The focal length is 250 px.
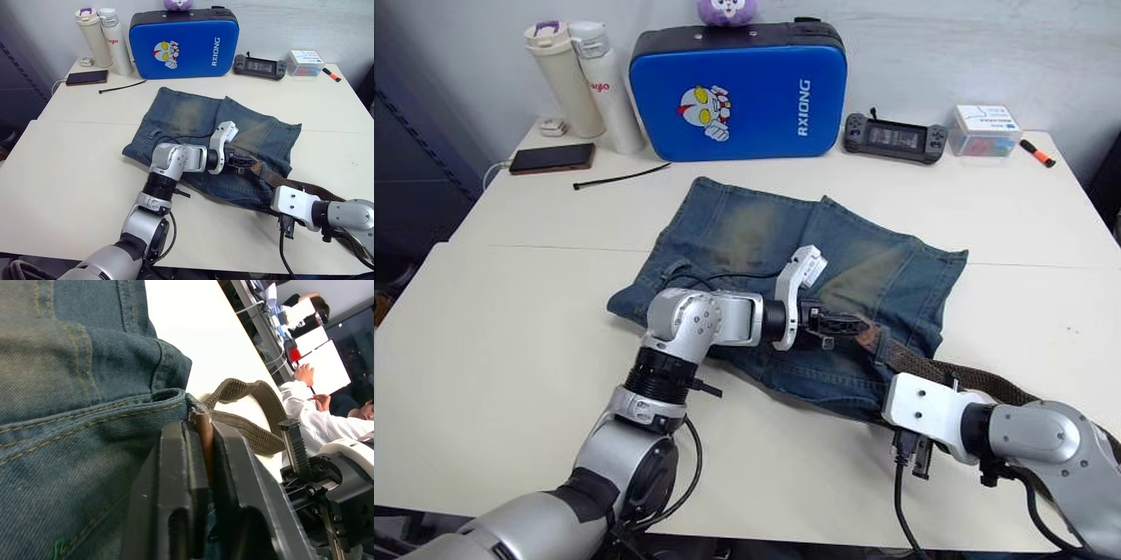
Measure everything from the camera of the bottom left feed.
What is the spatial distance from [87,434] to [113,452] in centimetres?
1.3

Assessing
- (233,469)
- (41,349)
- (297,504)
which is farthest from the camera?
(297,504)

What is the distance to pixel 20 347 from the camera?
87mm

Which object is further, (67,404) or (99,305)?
(99,305)

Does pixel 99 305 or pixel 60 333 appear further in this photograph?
pixel 99 305

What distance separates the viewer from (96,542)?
8.8cm

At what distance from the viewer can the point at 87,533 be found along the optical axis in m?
0.085

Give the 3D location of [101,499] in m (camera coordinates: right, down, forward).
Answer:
(-0.031, 0.029, 0.091)

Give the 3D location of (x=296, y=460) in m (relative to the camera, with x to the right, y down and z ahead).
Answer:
(0.074, 0.028, 0.170)

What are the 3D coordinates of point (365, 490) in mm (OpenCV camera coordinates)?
(97, 38, 134)

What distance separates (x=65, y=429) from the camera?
0.081m

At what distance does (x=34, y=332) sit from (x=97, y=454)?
5.1cm

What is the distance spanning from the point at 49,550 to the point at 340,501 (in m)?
0.138

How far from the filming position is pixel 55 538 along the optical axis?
75 millimetres

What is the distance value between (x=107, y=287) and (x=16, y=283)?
7.8 cm

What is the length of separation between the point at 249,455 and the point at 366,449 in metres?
0.125

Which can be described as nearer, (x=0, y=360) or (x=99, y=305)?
(x=0, y=360)

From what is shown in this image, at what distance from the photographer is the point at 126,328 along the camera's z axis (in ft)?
0.578

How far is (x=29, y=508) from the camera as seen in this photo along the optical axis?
0.072m

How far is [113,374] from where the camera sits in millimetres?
121

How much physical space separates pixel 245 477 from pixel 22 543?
0.063 m

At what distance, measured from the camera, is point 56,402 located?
9.2cm

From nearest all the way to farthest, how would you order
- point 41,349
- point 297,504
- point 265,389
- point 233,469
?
point 233,469, point 41,349, point 297,504, point 265,389
